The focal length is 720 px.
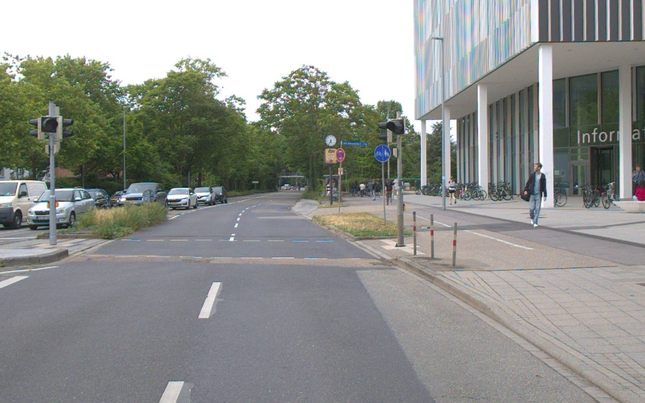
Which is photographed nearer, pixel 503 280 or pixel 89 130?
pixel 503 280

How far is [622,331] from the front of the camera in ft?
24.3

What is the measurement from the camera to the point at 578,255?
14.1m

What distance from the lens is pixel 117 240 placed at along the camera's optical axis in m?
20.9

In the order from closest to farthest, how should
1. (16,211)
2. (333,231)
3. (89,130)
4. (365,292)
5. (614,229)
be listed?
(365,292) < (614,229) < (333,231) < (16,211) < (89,130)

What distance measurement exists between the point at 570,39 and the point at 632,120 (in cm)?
1165

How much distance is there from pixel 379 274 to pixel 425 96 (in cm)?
6174

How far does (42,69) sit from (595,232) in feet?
167

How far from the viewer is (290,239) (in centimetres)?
2163

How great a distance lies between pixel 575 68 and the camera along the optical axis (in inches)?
1803

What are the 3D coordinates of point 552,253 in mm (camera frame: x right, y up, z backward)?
(4683, -1009, -14709)

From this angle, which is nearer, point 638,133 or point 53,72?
point 638,133

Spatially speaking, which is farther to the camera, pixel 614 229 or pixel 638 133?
pixel 638 133

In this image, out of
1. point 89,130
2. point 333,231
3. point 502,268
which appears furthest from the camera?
point 89,130

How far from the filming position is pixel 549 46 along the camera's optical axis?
37256 mm

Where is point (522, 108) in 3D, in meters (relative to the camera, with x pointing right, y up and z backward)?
(15.74, 6.97, -56.86)

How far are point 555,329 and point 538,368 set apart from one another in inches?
62.6

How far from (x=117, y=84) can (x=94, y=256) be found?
213ft

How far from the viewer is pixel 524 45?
126 ft

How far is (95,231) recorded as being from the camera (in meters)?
21.1

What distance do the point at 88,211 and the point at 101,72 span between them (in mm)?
54394

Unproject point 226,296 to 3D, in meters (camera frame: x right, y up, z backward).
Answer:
(-1.39, -1.31, -10.41)

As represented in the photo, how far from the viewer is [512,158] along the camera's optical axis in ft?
194
